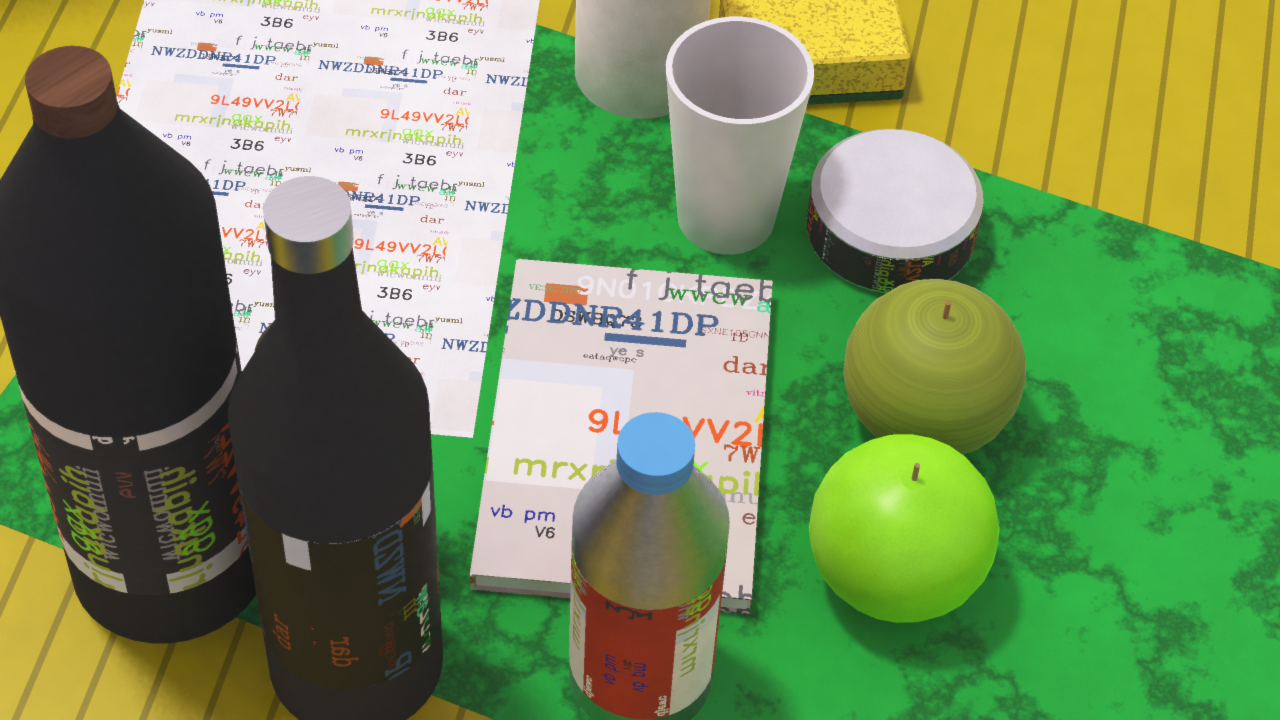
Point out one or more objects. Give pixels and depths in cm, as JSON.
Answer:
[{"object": "bottle", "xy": [336, 480], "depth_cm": 92.3}]

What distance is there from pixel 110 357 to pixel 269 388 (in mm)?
67

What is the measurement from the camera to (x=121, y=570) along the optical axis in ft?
3.449

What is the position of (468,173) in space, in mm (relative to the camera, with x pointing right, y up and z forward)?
(-87, 95, 1270)

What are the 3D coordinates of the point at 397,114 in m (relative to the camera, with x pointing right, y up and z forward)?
(-0.125, 0.127, 1.293)

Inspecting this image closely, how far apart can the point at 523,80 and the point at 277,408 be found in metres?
0.437

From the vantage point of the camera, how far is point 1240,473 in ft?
3.847

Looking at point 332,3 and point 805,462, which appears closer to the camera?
point 805,462

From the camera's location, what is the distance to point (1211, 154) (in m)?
1.296

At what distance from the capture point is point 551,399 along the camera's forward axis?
116.9 cm

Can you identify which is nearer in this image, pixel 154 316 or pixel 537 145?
pixel 154 316

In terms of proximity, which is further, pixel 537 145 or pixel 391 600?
pixel 537 145

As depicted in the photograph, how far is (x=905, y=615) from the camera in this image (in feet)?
3.546

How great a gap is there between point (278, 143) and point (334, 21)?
91 mm

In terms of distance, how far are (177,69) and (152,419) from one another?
38.4 cm

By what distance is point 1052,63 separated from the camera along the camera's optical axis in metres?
1.332

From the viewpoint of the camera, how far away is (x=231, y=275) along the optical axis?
4.016ft

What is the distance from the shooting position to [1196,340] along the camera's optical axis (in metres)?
1.220
